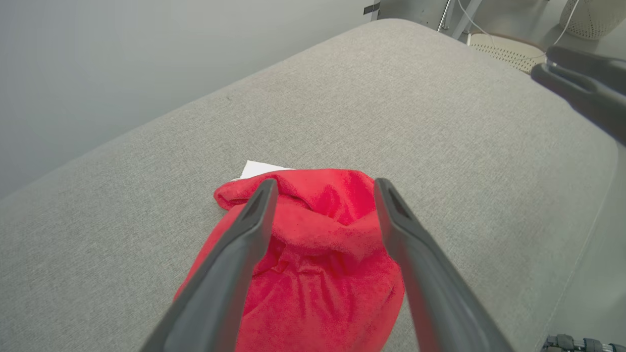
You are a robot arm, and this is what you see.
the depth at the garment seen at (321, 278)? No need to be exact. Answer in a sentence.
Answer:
The distance between the lens and the garment seen at (321, 278) is 168 mm.
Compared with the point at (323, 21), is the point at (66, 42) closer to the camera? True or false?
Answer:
True.
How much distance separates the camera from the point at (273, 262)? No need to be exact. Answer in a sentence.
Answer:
The point at (273, 262) has a depth from the camera of 177 mm.
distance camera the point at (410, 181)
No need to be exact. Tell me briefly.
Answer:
The point at (410, 181) is at a depth of 280 mm.
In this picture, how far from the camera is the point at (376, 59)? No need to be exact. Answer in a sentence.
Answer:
Seen from the camera, the point at (376, 59) lies at a depth of 427 mm.
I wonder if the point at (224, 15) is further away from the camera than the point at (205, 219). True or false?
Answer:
True.
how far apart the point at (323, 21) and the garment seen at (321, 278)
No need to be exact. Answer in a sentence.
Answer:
The segment joining the point at (323, 21) and the garment seen at (321, 278) has a length of 684 mm.
